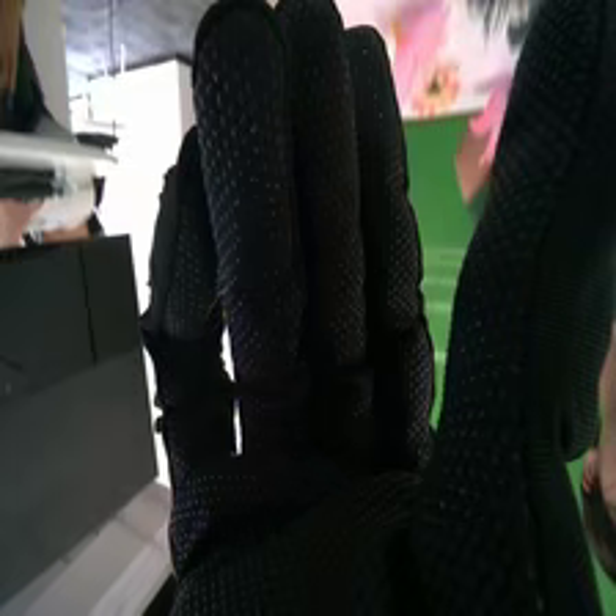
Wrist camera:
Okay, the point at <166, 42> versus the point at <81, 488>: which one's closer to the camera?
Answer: the point at <81, 488>
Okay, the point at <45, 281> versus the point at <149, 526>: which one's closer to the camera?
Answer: the point at <45, 281>
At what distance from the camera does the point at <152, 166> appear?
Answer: Its depth is about 2.89 m.
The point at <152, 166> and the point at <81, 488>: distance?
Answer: Around 2.66 m.
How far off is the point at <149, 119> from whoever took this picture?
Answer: Roughly 2.86 m from the viewpoint.
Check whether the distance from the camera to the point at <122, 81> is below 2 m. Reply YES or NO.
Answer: NO
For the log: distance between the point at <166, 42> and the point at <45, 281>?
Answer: Close to 2.50 m.
